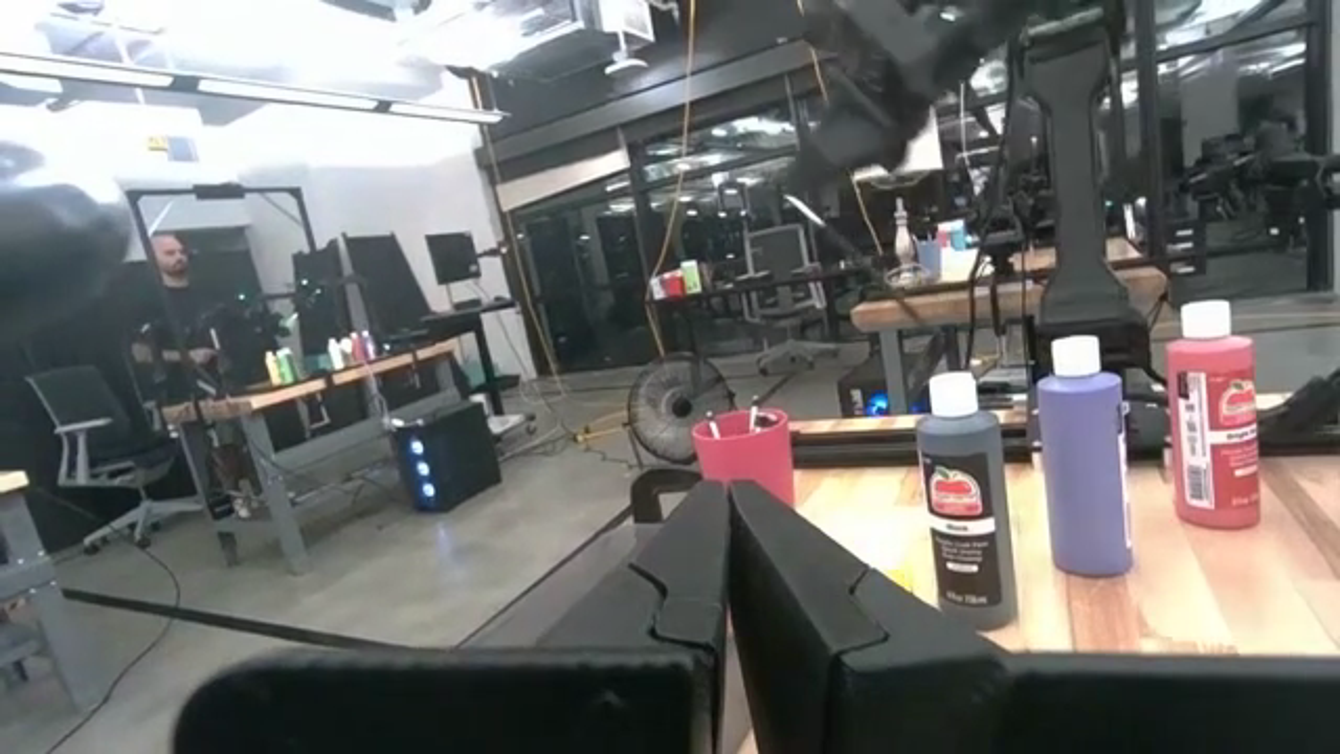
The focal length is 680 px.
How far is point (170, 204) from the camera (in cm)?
367.4
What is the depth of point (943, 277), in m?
2.12
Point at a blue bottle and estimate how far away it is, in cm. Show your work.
Pixel: (1081, 409)
Endpoints: (1075, 338), (1092, 574)
Size in pixels = sqrt((1092 - 1075)**2 + (574 - 338)**2) = 237 px
Physical size ~ 16.2 cm
Distance = focal length * physical size / size in pixels = 680 * 16.2 / 237 = 46.5 cm
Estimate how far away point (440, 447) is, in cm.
344.7
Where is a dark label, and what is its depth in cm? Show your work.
Pixel: (955, 480)
Endpoints: (932, 533), (994, 525)
Size in pixels = sqrt((994 - 932)**2 + (533 - 525)**2) = 63 px
Physical size ~ 3.7 cm
Distance = focal length * physical size / size in pixels = 680 * 3.7 / 63 = 39.9 cm
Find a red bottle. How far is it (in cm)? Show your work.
Pixel: (1211, 357)
Endpoints: (1207, 303), (1218, 526)
Size in pixels = sqrt((1218 - 1207)**2 + (526 - 303)**2) = 223 px
Physical size ~ 16.2 cm
Distance = focal length * physical size / size in pixels = 680 * 16.2 / 223 = 49.4 cm
